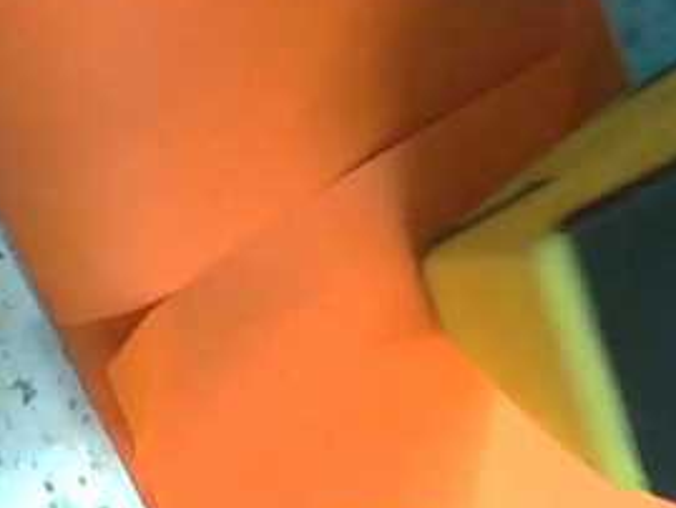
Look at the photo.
What distance separates the spot at pixel (81, 134) from the camera? Reply in plain English.
Around 5.2 in.

Depth of the spot at pixel (428, 189) from the viewer? Reply in plain English.
6.0 in from the camera.

Can you tell if the spot at pixel (327, 363) is more than 8 in away from the camera?
No

Relative to the camera, is the spot at pixel (64, 391) nearer than the spot at pixel (544, 69)?
Yes

